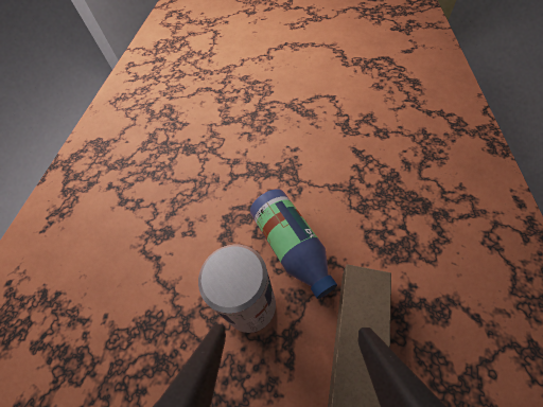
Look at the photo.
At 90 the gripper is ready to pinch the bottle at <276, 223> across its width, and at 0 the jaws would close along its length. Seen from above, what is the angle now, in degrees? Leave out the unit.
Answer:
60
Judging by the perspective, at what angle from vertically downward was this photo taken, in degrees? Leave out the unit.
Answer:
33
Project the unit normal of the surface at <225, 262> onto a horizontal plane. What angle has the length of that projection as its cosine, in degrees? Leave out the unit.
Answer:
90
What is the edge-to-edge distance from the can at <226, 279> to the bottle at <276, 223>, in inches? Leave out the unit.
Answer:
1.0
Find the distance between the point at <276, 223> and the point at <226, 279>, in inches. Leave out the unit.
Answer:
4.8
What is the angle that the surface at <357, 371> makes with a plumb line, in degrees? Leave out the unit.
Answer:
90
